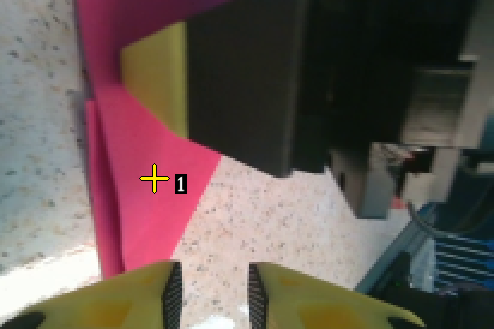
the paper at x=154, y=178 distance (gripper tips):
6.5 cm
